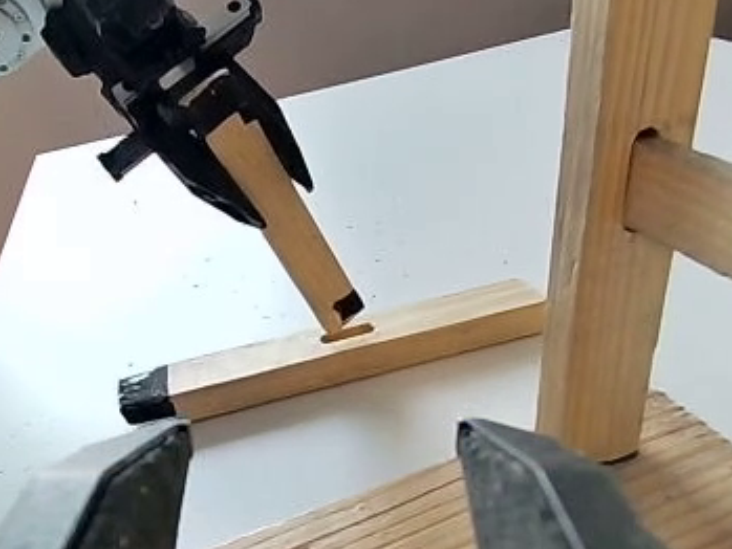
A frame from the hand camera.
> Relative to the camera, is the spot at (x=422, y=371) nearer than the spot at (x=24, y=214)?
[1] No [2] Yes
[2]
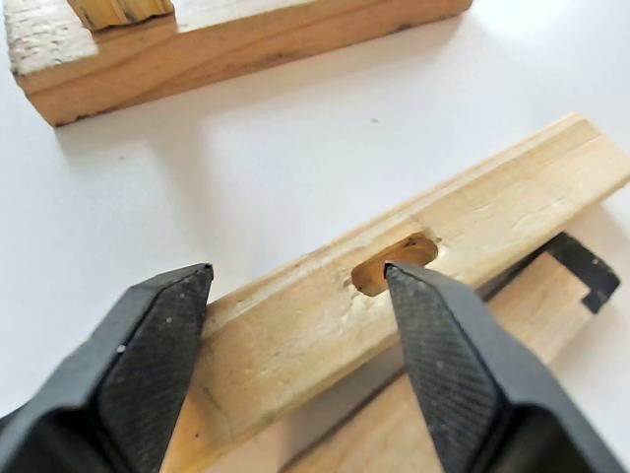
> Relative to the camera, is the spot at (x=366, y=188) nearer than the spot at (x=284, y=349)?
[1] Yes [2] No
[2]
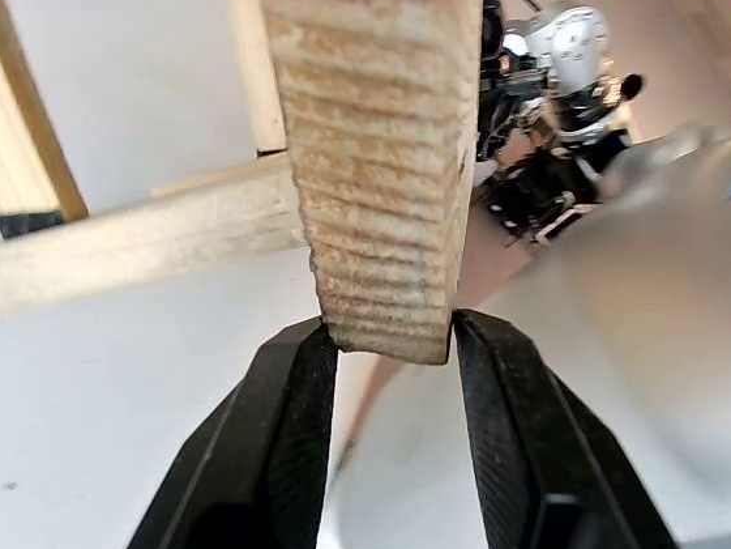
> Relative to the camera, is the spot at (x=286, y=339) nearer than the spot at (x=620, y=140)?
[1] Yes [2] No
[1]
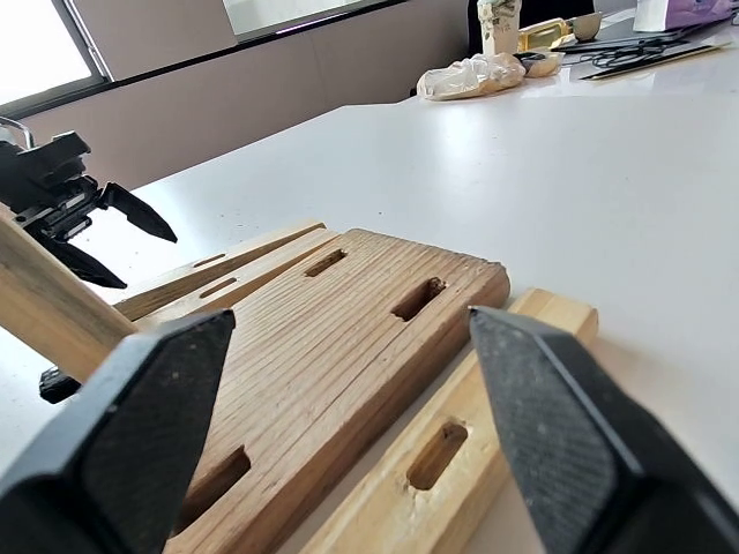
> Relative to the camera, is the spot at (x=158, y=442) nearer than the spot at (x=489, y=275)?
[1] Yes [2] No
[1]
